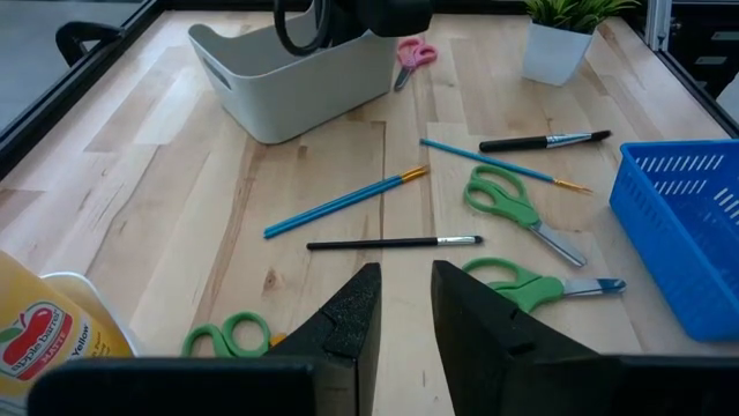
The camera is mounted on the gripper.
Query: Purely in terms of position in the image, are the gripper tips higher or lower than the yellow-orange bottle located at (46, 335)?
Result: Higher
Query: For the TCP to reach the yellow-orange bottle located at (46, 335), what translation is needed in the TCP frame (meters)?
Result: Left: 0.146 m; down: 0.045 m; forward: 0.030 m
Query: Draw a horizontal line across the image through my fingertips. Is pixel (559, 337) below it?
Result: Yes
